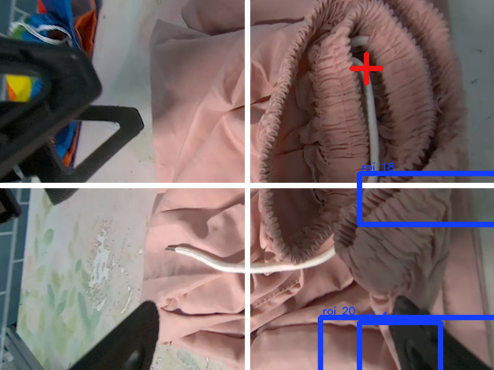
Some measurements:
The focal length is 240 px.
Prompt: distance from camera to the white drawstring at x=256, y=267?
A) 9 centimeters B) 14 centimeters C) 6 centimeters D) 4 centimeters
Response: B

